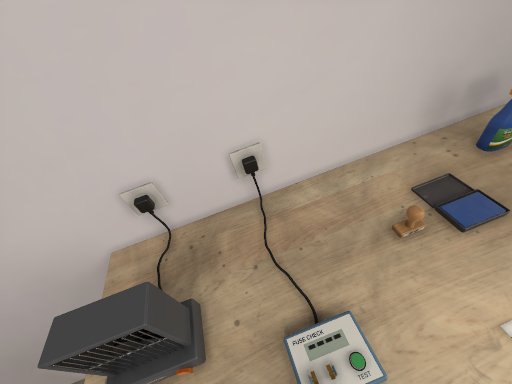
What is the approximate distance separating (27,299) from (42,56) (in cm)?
75.2

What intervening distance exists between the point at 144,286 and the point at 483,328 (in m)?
0.551

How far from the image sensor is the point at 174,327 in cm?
36.7

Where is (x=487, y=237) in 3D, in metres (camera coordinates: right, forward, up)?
(0.477, 0.459, -0.094)

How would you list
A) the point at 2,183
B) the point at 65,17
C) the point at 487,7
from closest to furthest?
the point at 65,17, the point at 2,183, the point at 487,7

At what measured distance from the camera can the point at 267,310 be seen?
1.498ft

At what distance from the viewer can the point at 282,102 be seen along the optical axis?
1.645ft

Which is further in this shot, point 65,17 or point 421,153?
point 421,153

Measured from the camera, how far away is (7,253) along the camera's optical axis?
1.837ft

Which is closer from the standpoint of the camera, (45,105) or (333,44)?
(45,105)

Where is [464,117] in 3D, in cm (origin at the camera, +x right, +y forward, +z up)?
(66.5, 71.0, 23.8)

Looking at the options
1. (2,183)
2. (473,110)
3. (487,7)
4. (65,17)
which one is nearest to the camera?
(65,17)

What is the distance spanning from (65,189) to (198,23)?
44.3 cm

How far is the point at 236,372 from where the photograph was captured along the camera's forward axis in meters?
0.399

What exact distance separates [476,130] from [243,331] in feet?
2.800

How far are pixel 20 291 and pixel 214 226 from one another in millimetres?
614

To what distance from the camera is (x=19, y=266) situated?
0.598 meters

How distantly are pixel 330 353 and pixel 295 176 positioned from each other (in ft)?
1.434

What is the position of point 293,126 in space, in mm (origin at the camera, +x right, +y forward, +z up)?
(93, 551, 162)

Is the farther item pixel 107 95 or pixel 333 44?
pixel 333 44

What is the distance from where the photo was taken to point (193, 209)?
0.641 metres

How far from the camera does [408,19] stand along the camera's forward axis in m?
0.459

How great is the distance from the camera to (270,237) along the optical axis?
0.572m
